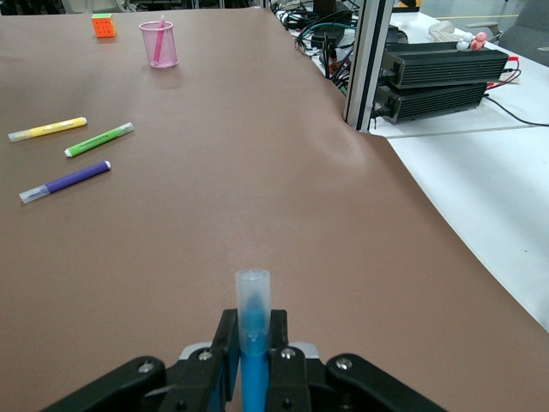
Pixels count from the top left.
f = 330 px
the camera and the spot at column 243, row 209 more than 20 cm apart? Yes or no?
yes
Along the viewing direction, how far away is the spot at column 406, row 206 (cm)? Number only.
48.3
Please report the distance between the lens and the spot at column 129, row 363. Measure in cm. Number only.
11.1
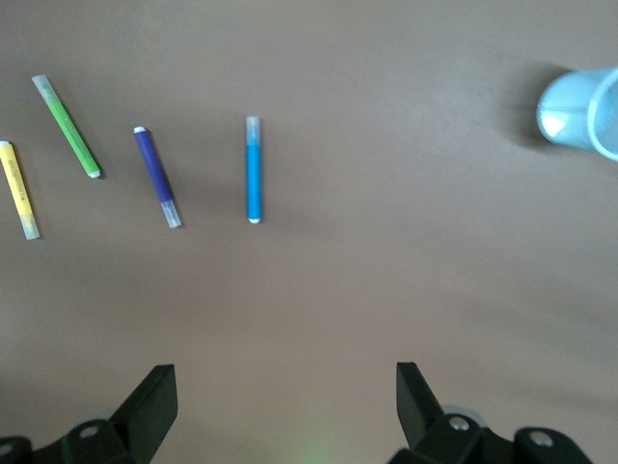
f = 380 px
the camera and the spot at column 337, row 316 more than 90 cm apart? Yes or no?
no
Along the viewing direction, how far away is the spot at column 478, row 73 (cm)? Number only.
42.0
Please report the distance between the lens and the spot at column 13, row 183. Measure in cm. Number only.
48.9
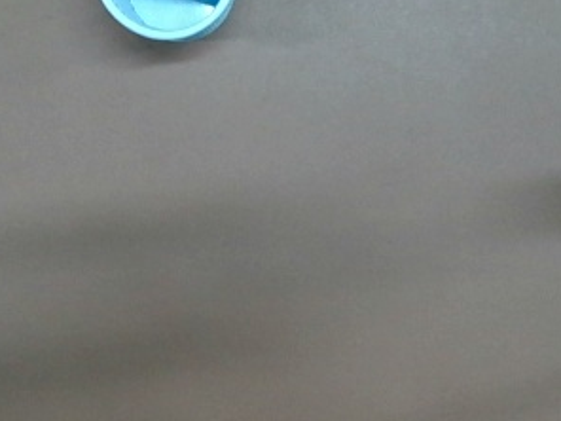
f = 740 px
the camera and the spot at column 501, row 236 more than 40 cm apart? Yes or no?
yes
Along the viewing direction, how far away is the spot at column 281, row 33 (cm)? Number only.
55.5
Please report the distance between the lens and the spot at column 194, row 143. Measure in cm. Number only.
56.6
